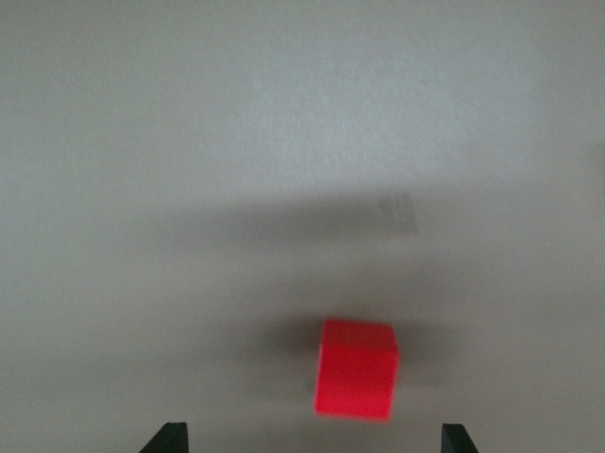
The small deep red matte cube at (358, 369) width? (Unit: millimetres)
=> 48
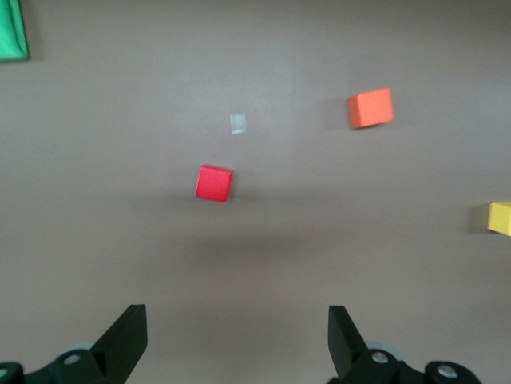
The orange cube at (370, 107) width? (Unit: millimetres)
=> 64
